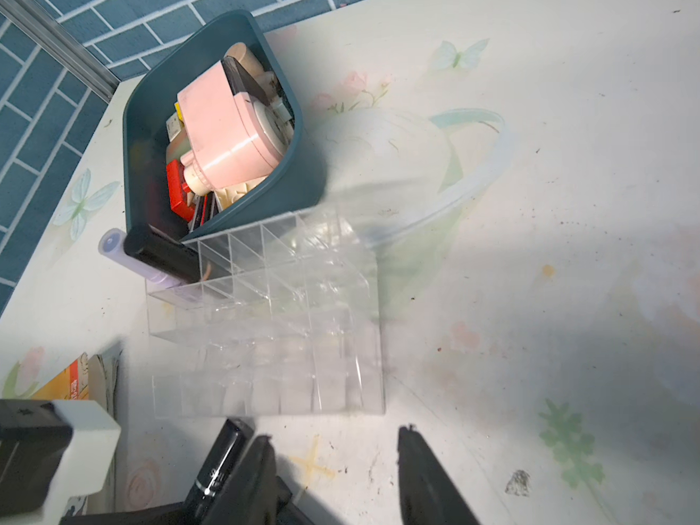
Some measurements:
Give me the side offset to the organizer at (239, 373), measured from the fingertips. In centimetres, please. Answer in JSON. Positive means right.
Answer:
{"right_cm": -6.6}
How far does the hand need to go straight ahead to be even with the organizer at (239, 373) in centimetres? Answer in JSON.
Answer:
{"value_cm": 13.1}
